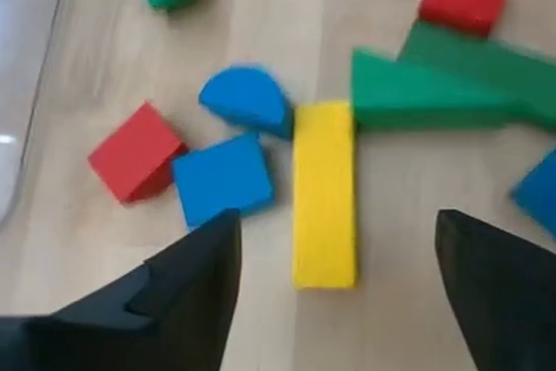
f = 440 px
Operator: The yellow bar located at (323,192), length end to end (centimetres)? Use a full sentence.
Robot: Taking its longest dimension, the yellow bar located at (323,192) measures about 7.3 cm.
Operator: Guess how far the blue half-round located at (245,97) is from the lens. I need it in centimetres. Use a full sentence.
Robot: In camera coordinates, the blue half-round located at (245,97) has a depth of 17.2 cm.
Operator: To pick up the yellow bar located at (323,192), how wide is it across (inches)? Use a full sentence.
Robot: The real-world width of the yellow bar located at (323,192) is close to 1.0 in.
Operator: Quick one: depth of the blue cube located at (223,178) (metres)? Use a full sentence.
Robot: The camera is separated from the blue cube located at (223,178) by 0.174 m.
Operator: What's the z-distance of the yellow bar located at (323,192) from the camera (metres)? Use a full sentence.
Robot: From the lens, the yellow bar located at (323,192) is about 0.170 m away.
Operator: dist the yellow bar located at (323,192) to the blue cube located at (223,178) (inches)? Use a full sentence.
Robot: The yellow bar located at (323,192) and the blue cube located at (223,178) sit about 1.6 in from each other.
